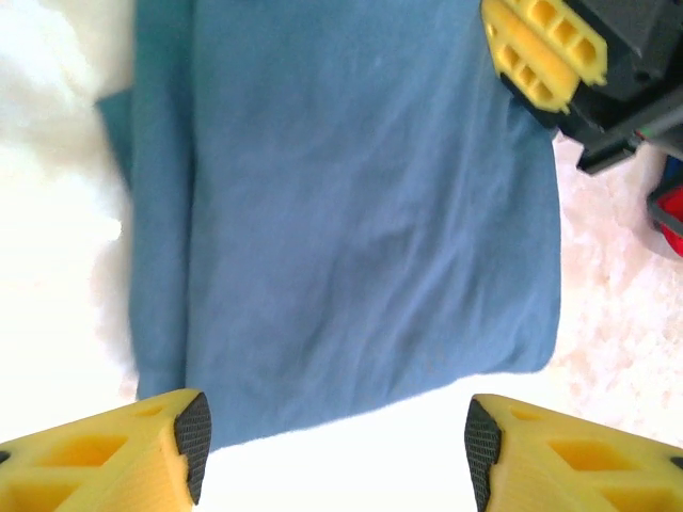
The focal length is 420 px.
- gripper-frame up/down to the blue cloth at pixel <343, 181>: up by 0.026 m
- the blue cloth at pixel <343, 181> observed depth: 0.167 m
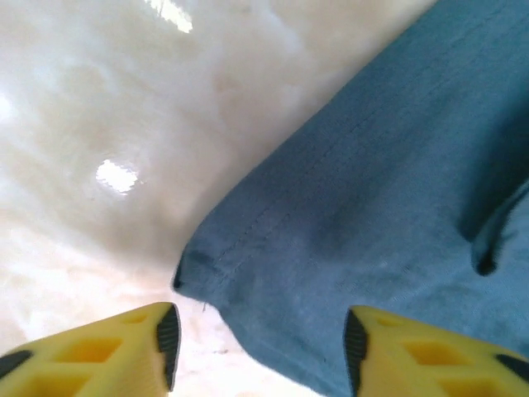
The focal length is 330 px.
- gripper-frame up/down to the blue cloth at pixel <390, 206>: up by 0.024 m
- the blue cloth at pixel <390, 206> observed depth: 0.107 m
